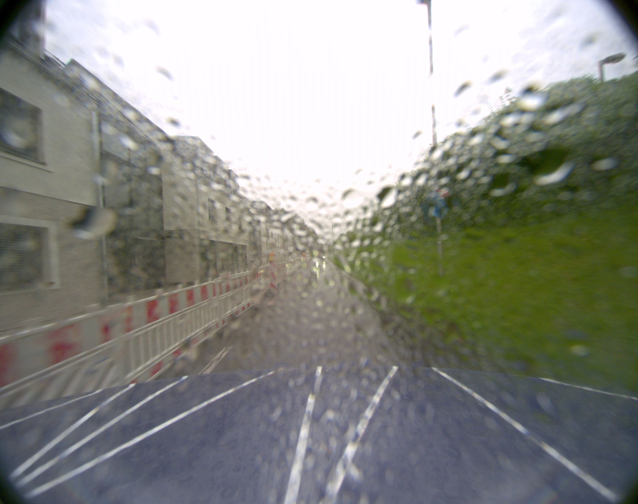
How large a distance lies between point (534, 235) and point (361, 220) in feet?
85.4

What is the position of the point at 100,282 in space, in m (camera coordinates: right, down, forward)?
(-6.38, 0.80, 6.49)

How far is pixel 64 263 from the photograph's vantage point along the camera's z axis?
5.71 metres

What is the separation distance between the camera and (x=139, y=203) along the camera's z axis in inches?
471

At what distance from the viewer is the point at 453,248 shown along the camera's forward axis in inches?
324

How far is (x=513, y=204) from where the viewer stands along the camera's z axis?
6.90 metres

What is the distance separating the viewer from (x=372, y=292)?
8.94 metres

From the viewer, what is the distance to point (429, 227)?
40.6ft

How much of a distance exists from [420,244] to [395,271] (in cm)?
281

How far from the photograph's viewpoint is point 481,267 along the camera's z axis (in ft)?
19.2

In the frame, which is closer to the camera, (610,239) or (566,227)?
(610,239)

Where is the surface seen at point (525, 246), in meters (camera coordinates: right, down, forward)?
(4.96, -0.19, 5.40)

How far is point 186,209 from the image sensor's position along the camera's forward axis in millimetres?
11947

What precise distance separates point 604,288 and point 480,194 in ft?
20.1

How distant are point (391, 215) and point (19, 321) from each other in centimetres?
1806

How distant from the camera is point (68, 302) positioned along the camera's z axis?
578cm

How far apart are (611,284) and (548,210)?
4070mm

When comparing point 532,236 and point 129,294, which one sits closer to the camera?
point 532,236

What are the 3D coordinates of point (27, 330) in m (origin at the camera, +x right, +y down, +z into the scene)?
(-6.44, 1.66, 4.93)

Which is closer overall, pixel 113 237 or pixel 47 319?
pixel 47 319

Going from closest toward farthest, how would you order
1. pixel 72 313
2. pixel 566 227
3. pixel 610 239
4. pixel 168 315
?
pixel 168 315 → pixel 610 239 → pixel 566 227 → pixel 72 313

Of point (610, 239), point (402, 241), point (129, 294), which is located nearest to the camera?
point (610, 239)

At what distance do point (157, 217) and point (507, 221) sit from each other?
15.5 metres
